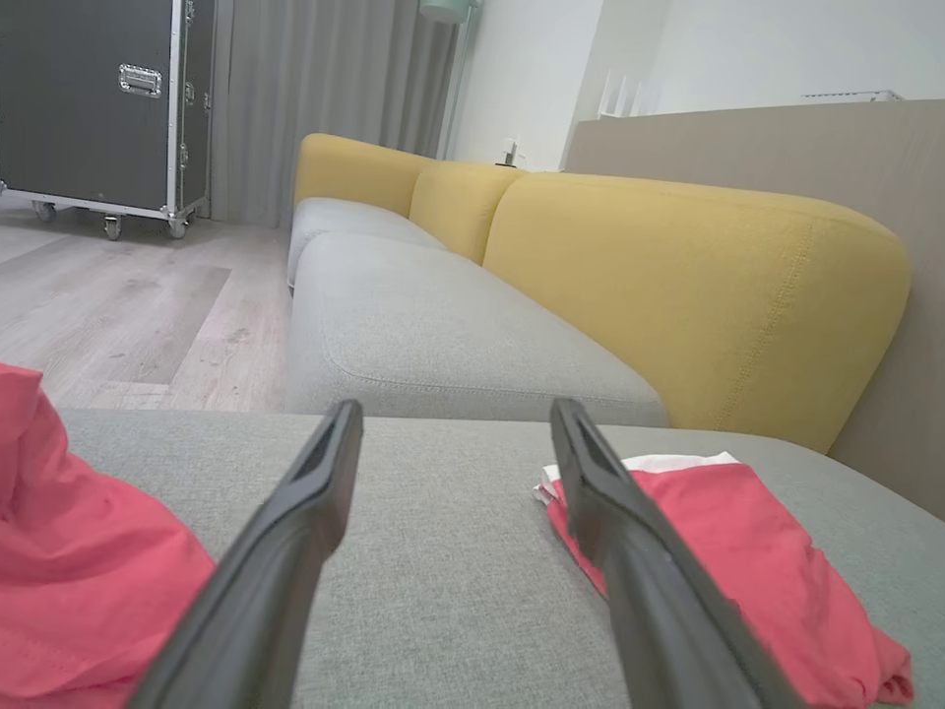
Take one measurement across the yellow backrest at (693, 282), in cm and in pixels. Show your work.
Physical span ≈ 41.9 cm
Edge pixels: (671, 416), (710, 187)
Span in the image = √((710 − 671)² + (416 − 187)²) = 232 px
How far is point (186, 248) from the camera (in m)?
2.288
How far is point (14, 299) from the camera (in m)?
1.340
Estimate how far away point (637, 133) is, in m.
1.461
